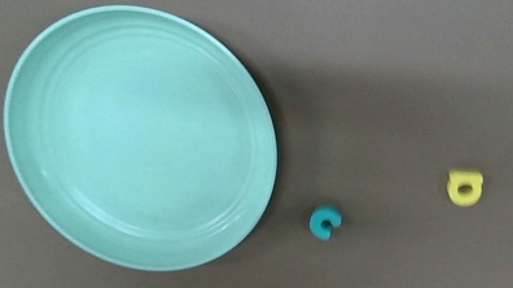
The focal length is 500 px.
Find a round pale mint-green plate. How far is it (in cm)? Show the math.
Pixel: (140, 130)
Opposite edges: (38, 36), (242, 239)
Size in pixels = √((242 − 38)² + (239 − 36)²) = 288 px
Actual size ≈ 19.6 cm
Depth = focal length × actual size / size in pixels = 500 × 19.6 / 288 = 34.0 cm
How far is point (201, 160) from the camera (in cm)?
38.2
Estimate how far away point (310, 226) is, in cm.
39.1
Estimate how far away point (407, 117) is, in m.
0.363
